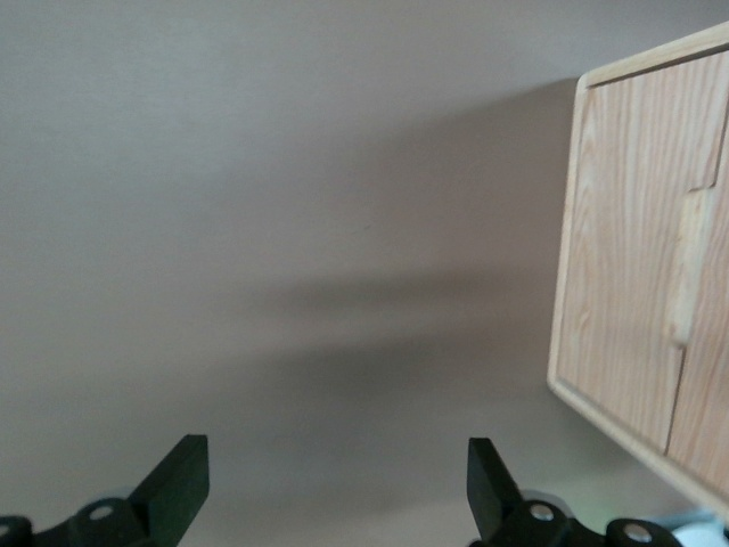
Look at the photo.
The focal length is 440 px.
Could you estimate how far the surface at (549, 66) is from the camera (cm)?
=> 42.8 cm
How far is the surface at (590, 98) from the surface at (590, 360) (cm)?
=> 25.6 cm
distance from camera to the surface at (445, 264) (cm)?
=> 45.3 cm
Is it the case that the surface at (590, 360) lies farther from the camera than the surface at (97, 150)?
=> yes
